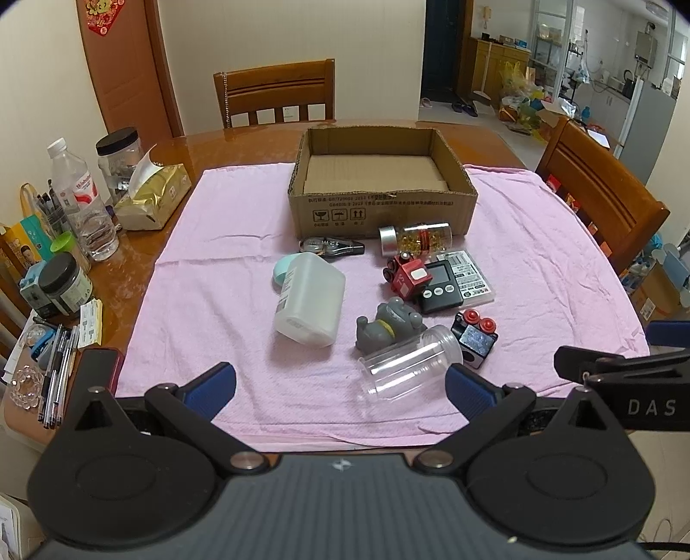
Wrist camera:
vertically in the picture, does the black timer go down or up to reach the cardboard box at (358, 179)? up
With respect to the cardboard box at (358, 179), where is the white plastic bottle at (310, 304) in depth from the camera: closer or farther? closer
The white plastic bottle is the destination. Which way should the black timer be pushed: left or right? left
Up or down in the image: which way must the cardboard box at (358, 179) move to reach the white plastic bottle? down
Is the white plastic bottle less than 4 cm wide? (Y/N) N
